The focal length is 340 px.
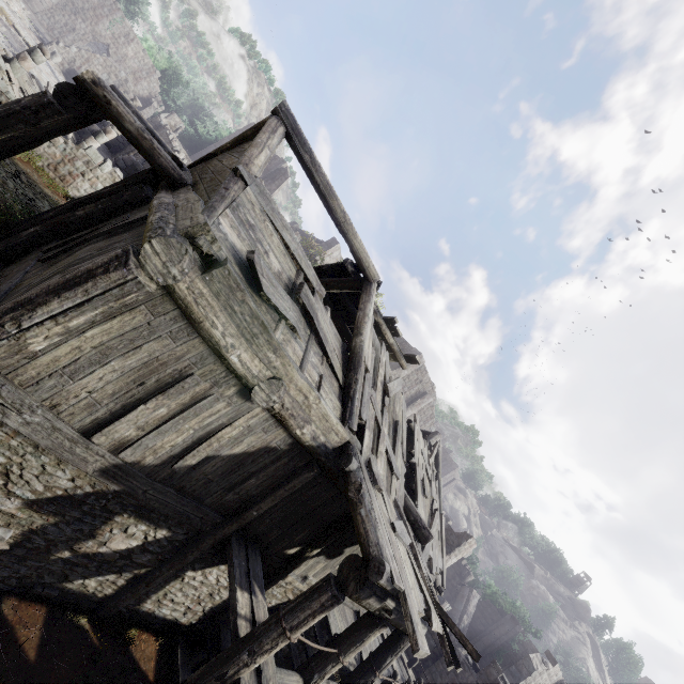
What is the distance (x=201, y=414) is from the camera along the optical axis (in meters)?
5.30

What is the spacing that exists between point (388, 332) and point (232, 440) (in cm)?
792

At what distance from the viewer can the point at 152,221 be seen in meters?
4.62

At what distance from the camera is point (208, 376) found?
5.11 metres

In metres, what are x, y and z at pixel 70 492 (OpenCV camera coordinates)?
(-3.94, 2.17, 4.95)

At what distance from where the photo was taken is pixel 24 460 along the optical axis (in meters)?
4.50

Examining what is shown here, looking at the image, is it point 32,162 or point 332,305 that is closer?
point 332,305

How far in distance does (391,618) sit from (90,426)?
6.17 meters

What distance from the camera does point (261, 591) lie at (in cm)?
657

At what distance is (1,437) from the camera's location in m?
4.25

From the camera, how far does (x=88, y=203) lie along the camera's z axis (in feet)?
28.7

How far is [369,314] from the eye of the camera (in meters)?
9.41

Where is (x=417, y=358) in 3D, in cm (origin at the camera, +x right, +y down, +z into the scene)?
(289, 64, 1312)

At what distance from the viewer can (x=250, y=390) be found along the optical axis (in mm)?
5457

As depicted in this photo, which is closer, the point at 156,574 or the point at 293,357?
the point at 293,357

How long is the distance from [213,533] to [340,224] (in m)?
7.81

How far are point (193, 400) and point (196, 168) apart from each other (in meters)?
7.84

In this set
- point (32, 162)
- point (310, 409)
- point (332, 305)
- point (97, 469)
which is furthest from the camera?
point (32, 162)

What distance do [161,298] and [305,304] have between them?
244 centimetres

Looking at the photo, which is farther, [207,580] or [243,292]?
[207,580]

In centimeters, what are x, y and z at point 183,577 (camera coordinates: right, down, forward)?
(-320, 475, 689)

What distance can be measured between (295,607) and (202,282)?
506 centimetres

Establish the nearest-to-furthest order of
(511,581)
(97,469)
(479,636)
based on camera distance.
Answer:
(97,469) → (479,636) → (511,581)
